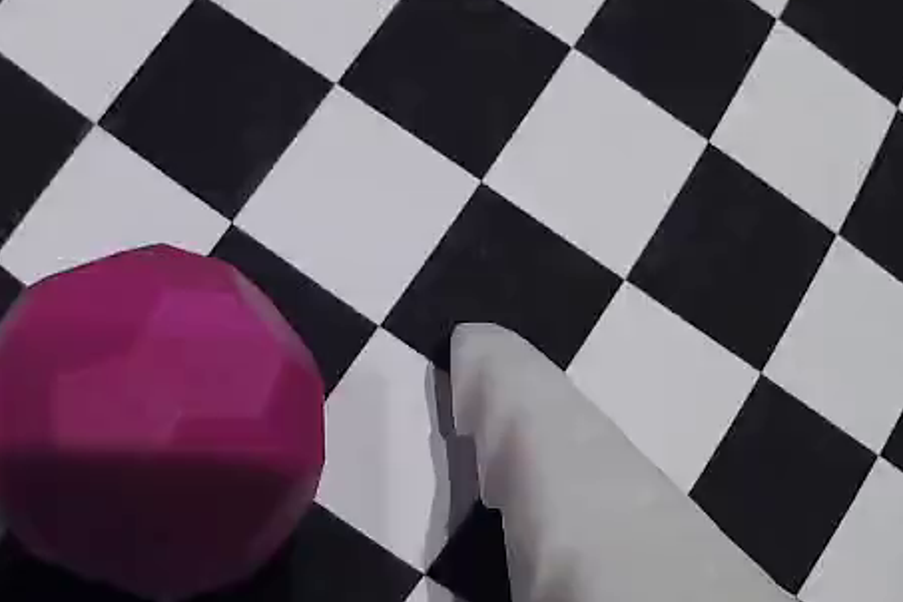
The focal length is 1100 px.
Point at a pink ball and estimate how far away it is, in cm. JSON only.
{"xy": [148, 421], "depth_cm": 8.6}
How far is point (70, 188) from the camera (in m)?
0.123
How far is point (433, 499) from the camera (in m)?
0.116
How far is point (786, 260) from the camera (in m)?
0.123
